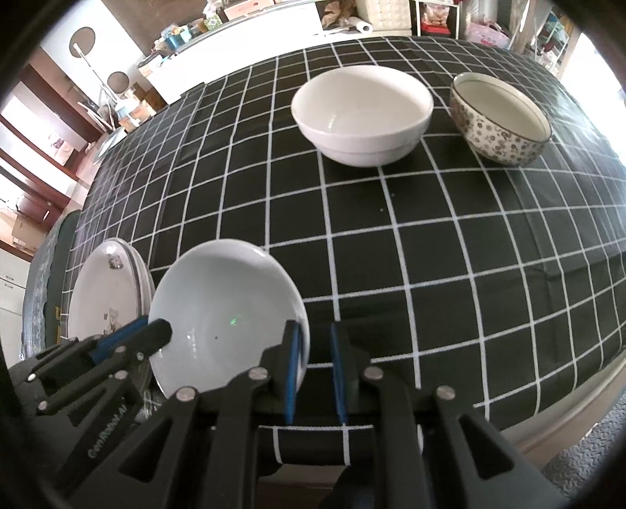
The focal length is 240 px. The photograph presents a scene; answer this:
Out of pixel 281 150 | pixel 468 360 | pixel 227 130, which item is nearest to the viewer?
pixel 468 360

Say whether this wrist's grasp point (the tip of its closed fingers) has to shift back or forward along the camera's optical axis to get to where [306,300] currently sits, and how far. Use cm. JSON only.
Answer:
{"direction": "forward", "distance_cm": 3.8}

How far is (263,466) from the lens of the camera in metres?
0.133

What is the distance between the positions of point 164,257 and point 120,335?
127 mm

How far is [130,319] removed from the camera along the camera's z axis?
0.178 meters

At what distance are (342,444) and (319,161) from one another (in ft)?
0.754

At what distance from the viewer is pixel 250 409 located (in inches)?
2.38

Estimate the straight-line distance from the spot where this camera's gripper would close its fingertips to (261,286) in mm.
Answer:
44

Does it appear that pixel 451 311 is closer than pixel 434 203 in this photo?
Yes

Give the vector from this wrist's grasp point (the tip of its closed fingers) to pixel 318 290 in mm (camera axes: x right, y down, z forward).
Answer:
(2, -19, 39)

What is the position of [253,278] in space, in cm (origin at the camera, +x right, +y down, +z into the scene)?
(-3.8, 0.8, 14.4)

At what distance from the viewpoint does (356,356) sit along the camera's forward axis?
0.287 ft

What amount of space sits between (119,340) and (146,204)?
230 mm

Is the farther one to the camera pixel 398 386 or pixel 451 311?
pixel 451 311

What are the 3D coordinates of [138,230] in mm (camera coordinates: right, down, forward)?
(-226, -45, 244)

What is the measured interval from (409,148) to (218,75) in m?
1.650

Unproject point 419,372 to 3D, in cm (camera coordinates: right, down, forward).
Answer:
(6.9, 7.0, 13.5)

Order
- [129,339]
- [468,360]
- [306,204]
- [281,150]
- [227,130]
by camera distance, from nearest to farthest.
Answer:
[129,339], [468,360], [306,204], [281,150], [227,130]

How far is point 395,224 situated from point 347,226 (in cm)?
3.7

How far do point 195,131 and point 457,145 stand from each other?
0.337 meters

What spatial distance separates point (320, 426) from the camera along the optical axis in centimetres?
13.7

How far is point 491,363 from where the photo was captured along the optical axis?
0.122m

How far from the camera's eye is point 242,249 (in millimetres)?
133

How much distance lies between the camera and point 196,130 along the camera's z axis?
0.917 feet

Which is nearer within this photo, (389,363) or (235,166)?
(389,363)

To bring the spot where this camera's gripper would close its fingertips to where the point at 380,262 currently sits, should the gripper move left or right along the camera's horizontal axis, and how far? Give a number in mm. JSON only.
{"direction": "right", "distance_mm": 45}

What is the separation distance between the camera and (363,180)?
7.35 inches
